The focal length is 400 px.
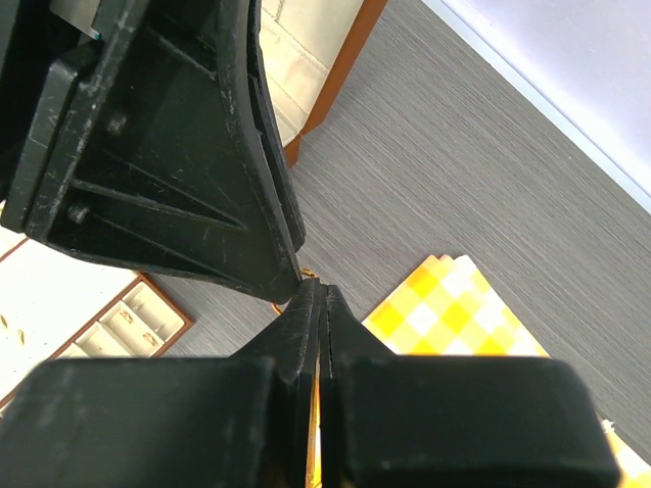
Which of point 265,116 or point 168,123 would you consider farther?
point 265,116

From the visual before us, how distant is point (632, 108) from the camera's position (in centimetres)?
43.5

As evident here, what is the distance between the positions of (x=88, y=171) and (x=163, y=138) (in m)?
0.02

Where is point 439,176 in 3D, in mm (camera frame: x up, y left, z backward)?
(74, -126, -438)

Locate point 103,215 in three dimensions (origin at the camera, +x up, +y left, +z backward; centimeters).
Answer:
(0.8, 6.1, -11.0)

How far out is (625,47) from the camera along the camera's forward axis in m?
0.40

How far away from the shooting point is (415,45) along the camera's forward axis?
0.47 meters

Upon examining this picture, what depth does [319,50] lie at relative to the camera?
0.31 m

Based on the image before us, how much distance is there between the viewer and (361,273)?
15.91 inches

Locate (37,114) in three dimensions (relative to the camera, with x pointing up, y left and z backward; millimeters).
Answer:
(26, 58, -79)

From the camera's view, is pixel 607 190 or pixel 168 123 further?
pixel 607 190

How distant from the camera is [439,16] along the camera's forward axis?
478 mm

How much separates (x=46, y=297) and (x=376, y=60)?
406mm

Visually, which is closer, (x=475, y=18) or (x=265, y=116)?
(x=265, y=116)

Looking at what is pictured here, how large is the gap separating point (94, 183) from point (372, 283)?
0.33 metres

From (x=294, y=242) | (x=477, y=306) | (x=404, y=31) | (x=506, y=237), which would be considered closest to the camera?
(x=294, y=242)

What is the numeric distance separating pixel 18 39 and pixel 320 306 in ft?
0.29

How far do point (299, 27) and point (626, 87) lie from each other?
1.186 feet

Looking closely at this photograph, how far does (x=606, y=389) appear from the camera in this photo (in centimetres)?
42.2

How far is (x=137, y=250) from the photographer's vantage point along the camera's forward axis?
11.4 cm

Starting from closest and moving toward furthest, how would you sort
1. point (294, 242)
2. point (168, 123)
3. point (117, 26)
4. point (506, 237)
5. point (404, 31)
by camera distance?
1. point (117, 26)
2. point (168, 123)
3. point (294, 242)
4. point (506, 237)
5. point (404, 31)

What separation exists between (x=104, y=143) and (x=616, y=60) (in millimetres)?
505

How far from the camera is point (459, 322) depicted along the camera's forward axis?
1.328 feet
